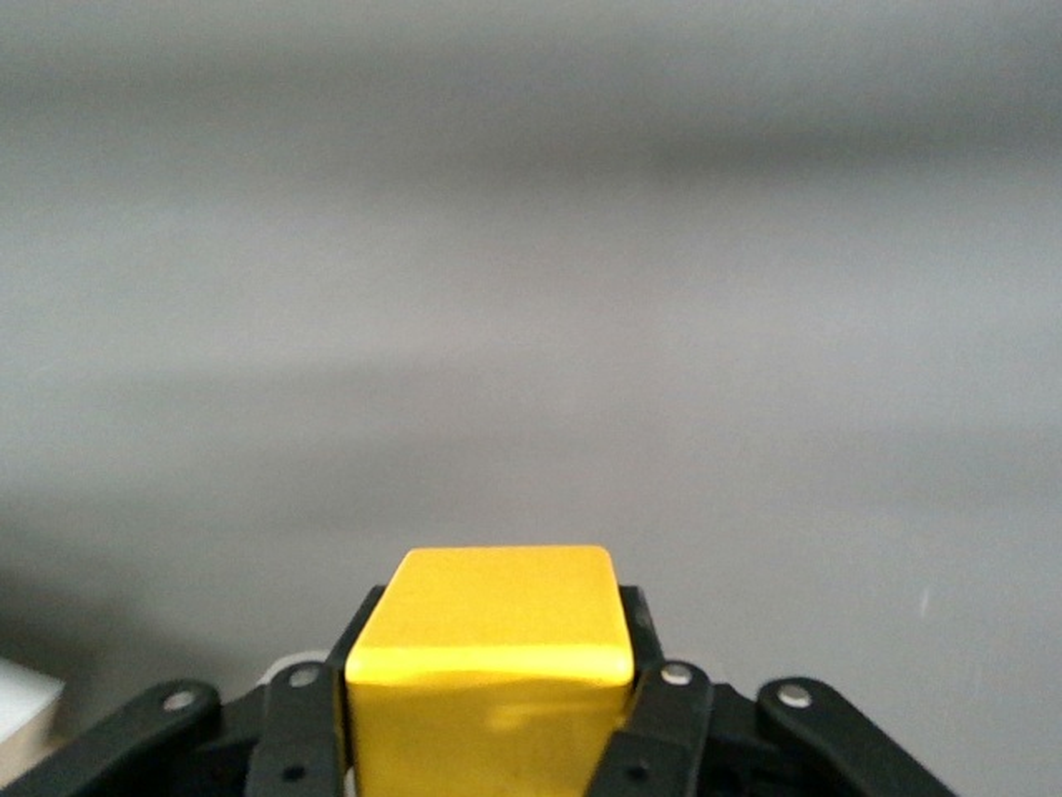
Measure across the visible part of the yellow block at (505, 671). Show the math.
Actual size ~ 4.9 cm
Opposite edges: (345, 671), (633, 671)
Size in the image = 633 - 345 = 288 px
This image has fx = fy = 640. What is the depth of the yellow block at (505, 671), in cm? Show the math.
Distance = focal length * actual size / size in the image = 640 * 4.9 / 288 = 10.9 cm
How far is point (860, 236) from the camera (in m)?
0.418
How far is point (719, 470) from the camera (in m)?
0.464
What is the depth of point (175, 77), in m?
0.422
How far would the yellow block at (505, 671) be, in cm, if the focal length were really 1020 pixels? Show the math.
Distance = focal length * actual size / size in the image = 1020 * 4.9 / 288 = 17.4 cm
